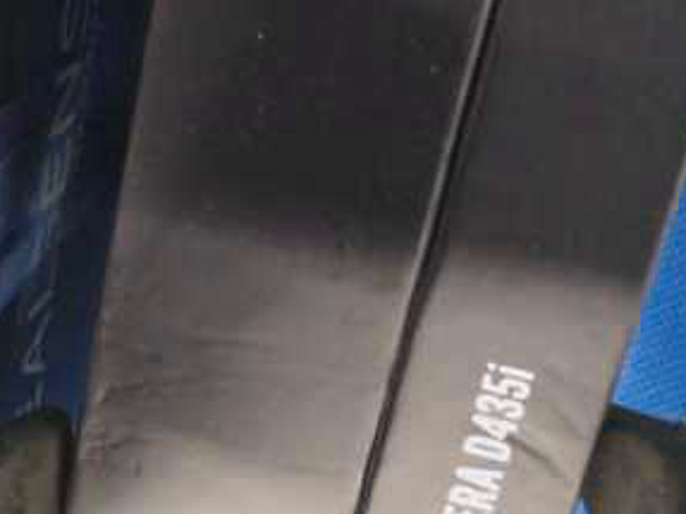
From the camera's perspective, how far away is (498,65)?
0.440 ft

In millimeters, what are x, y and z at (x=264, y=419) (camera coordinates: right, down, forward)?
(-7, 15, 147)

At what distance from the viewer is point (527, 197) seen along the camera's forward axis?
0.14 metres

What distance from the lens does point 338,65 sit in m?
0.14

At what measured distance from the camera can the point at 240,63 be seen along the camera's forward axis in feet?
0.44

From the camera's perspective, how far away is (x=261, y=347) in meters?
0.14

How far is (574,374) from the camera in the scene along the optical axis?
0.14 metres

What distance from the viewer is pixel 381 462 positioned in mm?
148

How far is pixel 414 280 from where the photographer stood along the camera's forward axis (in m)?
0.14

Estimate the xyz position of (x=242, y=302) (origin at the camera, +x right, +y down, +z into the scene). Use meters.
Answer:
(-0.009, 0.004, 0.143)

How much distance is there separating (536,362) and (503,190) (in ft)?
0.06

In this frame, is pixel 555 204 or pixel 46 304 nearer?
pixel 555 204

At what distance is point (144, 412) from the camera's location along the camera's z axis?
14.7 cm

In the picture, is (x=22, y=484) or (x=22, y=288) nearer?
(x=22, y=484)

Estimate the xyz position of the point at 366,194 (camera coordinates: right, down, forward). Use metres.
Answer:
(0.002, -0.005, 0.139)

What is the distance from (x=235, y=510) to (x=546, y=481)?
3.0 cm

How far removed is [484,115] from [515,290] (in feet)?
0.05

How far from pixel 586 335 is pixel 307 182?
29mm

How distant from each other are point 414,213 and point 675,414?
0.11m

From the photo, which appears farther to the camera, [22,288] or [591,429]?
[22,288]
